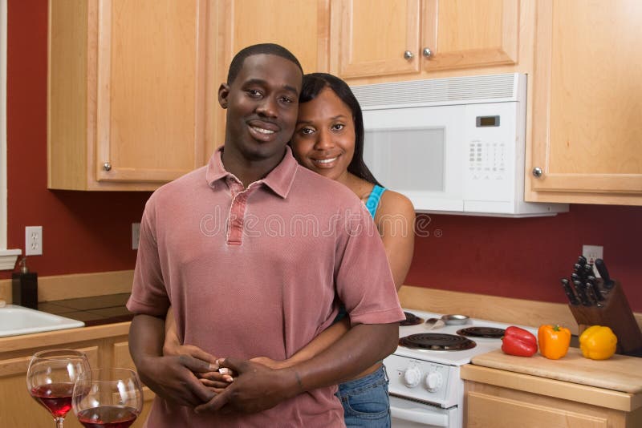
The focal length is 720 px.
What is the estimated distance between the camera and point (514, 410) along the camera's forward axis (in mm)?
2145

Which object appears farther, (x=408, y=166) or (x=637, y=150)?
(x=408, y=166)

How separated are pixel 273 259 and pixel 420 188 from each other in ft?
5.03

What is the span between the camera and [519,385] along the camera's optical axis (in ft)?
6.98

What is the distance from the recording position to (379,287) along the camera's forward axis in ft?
3.83

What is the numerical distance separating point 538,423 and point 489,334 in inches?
19.4

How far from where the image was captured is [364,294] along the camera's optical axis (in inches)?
45.6

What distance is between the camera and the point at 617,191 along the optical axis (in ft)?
7.15

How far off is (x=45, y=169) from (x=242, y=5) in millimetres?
1077

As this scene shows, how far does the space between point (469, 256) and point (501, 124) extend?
743 millimetres

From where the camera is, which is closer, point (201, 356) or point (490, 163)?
point (201, 356)

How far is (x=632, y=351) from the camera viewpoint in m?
2.34

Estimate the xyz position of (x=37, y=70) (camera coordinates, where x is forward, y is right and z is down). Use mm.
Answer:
(2924, -1153, -586)

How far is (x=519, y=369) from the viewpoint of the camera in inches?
84.2

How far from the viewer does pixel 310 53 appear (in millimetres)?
2869

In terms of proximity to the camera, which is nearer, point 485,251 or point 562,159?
point 562,159

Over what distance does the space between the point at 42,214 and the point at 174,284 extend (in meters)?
2.04

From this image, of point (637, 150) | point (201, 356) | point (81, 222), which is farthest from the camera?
point (81, 222)

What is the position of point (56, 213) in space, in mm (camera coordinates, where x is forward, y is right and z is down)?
(3043, -1119, -2)

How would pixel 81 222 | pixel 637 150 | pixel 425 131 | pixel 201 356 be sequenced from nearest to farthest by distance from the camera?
pixel 201 356 < pixel 637 150 < pixel 425 131 < pixel 81 222

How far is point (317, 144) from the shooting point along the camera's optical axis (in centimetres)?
153

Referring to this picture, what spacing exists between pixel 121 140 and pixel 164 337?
1.73m

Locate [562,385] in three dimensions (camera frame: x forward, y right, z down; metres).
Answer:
(2.04, 0.69, 0.49)
